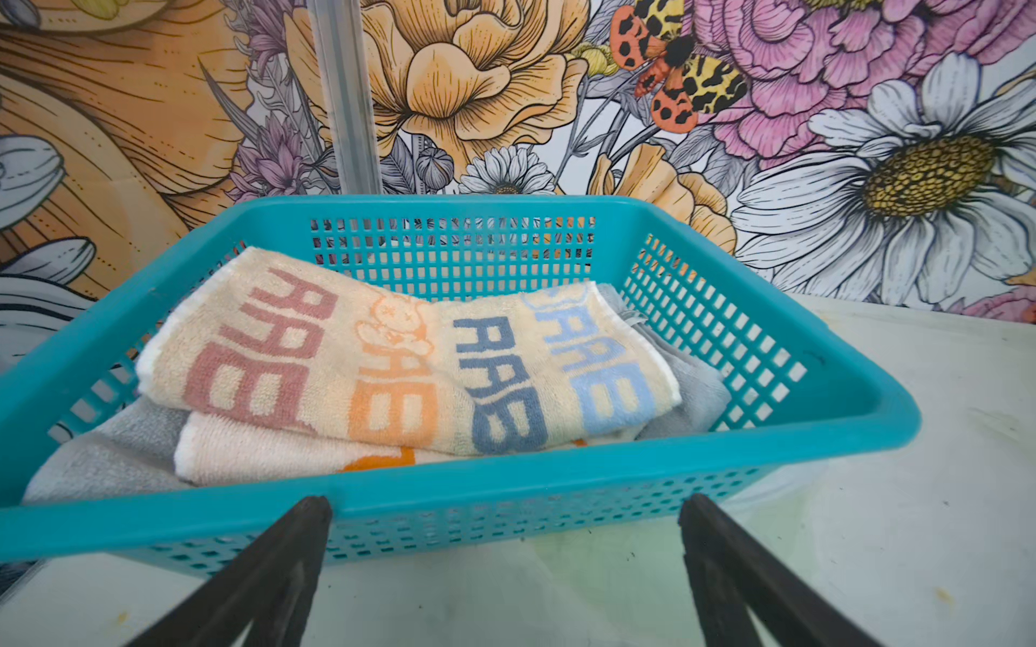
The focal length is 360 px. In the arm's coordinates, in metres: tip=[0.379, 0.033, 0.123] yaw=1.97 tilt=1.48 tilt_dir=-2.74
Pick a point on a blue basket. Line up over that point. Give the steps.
Blue basket: at (560, 476)
Spot straight below the gripper: below the picture
Gap right in the picture ≈ 0.020 m
Gap up in the picture ≈ 0.022 m
Picture right, in the arm's axes = (cos(yaw), sin(yaw)) = (cos(1.97), sin(1.97)) = (-0.389, 0.921)
Picture up, in the arm's axes = (-sin(yaw), cos(yaw)) = (-0.921, -0.389)
Move = gap right * picture right + gap up * picture up = 0.020 * (-0.389, 0.921) + 0.022 * (-0.921, -0.389) = (-0.028, 0.010) m
Goal = tip + move = (0.379, 0.033) + (-0.028, 0.010) = (0.351, 0.043) m
Distance to move = sqrt((-0.028)^2 + 0.010^2) = 0.030 m
Lined up to begin with (within 0.02 m)? 0.030 >= 0.02, so no
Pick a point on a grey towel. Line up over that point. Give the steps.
Grey towel: at (107, 453)
Spot straight below the gripper: below the picture
Gap right in the picture ≈ -0.133 m
Gap up in the picture ≈ 0.029 m
Picture right, in the arm's axes = (cos(yaw), sin(yaw)) = (cos(1.97), sin(1.97)) = (-0.389, 0.921)
Picture up, in the arm's axes = (-sin(yaw), cos(yaw)) = (-0.921, -0.389)
Move = gap right * picture right + gap up * picture up = -0.133 * (-0.389, 0.921) + 0.029 * (-0.921, -0.389) = (0.025, -0.134) m
Goal = tip + move = (0.379, 0.033) + (0.025, -0.134) = (0.404, -0.101) m
Distance to move = sqrt(0.025^2 + (-0.134)^2) = 0.136 m
Lined up to begin with (within 0.02 m)? 0.136 >= 0.02, so no
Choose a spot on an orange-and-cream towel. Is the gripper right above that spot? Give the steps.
Orange-and-cream towel: at (268, 453)
Spot straight below the gripper: below the picture
Gap right in the picture ≈ -0.089 m
Gap up in the picture ≈ 0.041 m
Picture right, in the arm's axes = (cos(yaw), sin(yaw)) = (cos(1.97), sin(1.97)) = (-0.389, 0.921)
Picture up, in the arm's axes = (-sin(yaw), cos(yaw)) = (-0.921, -0.389)
Move = gap right * picture right + gap up * picture up = -0.089 * (-0.389, 0.921) + 0.041 * (-0.921, -0.389) = (-0.003, -0.098) m
Goal = tip + move = (0.379, 0.033) + (-0.003, -0.098) = (0.376, -0.065) m
Distance to move = sqrt((-0.003)^2 + (-0.098)^2) = 0.098 m
Lined up (within 0.02 m)? 0.098 >= 0.02, so no
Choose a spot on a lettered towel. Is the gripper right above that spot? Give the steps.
Lettered towel: at (403, 359)
Spot straight below the gripper: below the picture
Gap right in the picture ≈ -0.058 m
Gap up in the picture ≈ 0.121 m
Picture right, in the arm's axes = (cos(yaw), sin(yaw)) = (cos(1.97), sin(1.97)) = (-0.389, 0.921)
Picture up, in the arm's axes = (-sin(yaw), cos(yaw)) = (-0.921, -0.389)
Move = gap right * picture right + gap up * picture up = -0.058 * (-0.389, 0.921) + 0.121 * (-0.921, -0.389) = (-0.089, -0.100) m
Goal = tip + move = (0.379, 0.033) + (-0.089, -0.100) = (0.290, -0.067) m
Distance to move = sqrt((-0.089)^2 + (-0.100)^2) = 0.134 m
Lined up (within 0.02 m)? 0.134 >= 0.02, so no
